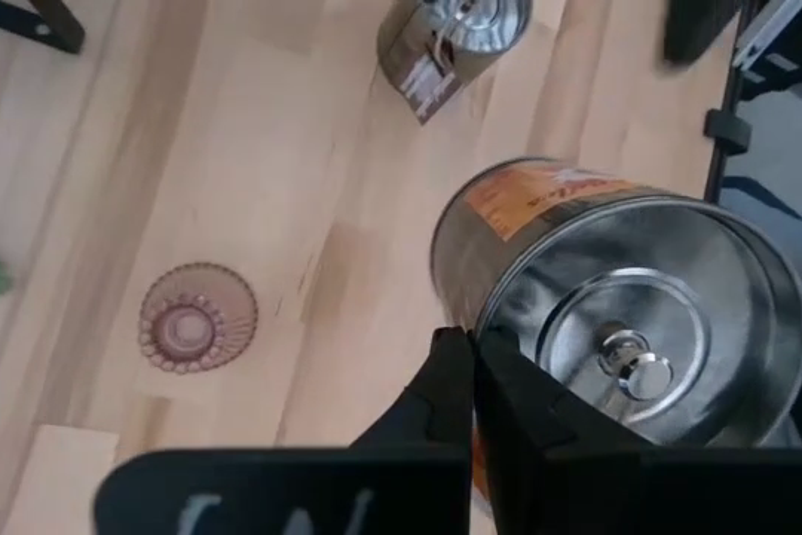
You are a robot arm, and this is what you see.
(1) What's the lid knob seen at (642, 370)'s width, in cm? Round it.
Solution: Around 1 centimeter, I'd say.
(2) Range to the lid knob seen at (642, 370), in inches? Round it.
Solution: About 4 inches.
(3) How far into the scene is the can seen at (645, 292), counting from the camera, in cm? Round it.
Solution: It's about 11 centimeters away.
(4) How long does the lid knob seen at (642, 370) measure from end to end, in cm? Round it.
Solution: Approximately 2 centimeters.
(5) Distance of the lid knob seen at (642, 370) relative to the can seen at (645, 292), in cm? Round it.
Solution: Roughly 2 centimeters in a straight line.
